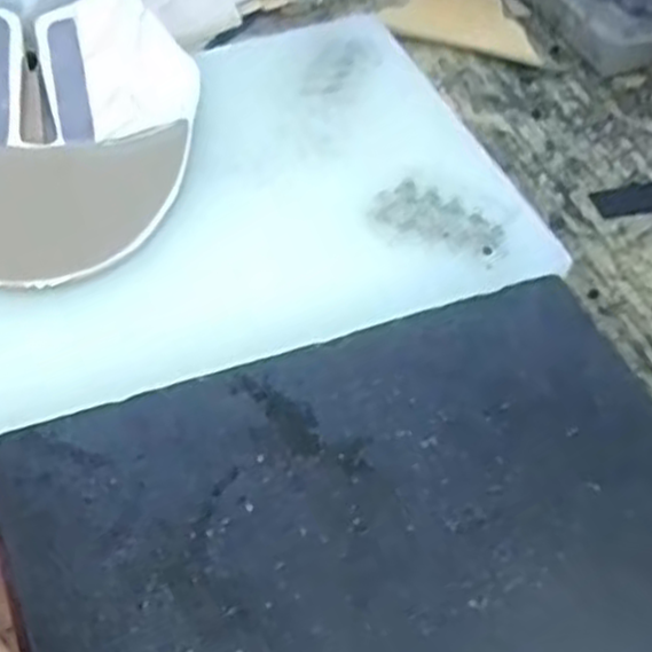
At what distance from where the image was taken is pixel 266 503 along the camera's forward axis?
38.1 cm

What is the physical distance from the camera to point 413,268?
1.587 ft

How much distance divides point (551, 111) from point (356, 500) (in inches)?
14.02

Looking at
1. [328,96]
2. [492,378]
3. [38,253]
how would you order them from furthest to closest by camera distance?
[328,96] → [38,253] → [492,378]

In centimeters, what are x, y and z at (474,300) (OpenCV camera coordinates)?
(7.7, -1.3, 46.9)

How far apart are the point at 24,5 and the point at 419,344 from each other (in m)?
0.345

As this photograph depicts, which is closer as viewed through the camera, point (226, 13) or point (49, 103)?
point (49, 103)

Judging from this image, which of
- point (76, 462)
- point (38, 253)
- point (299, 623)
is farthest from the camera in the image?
point (38, 253)

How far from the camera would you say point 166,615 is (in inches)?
13.61

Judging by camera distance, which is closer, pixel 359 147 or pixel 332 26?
pixel 359 147

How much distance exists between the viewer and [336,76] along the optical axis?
0.592m

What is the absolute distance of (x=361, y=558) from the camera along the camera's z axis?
0.368 metres

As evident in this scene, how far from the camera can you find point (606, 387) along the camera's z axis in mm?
439

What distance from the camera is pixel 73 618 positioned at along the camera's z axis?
0.341 metres

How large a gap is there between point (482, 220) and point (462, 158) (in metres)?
0.052

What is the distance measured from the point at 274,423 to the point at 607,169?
310 mm

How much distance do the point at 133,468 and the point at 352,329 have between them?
13.3 centimetres

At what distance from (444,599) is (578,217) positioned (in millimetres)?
289

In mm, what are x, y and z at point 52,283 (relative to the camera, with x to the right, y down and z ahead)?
(-147, -23, 458)

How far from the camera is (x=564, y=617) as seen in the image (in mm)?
361

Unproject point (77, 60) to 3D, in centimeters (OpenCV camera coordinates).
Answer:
(-15.5, -16.5, 53.9)

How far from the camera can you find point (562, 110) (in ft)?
2.053

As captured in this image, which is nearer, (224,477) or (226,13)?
(224,477)
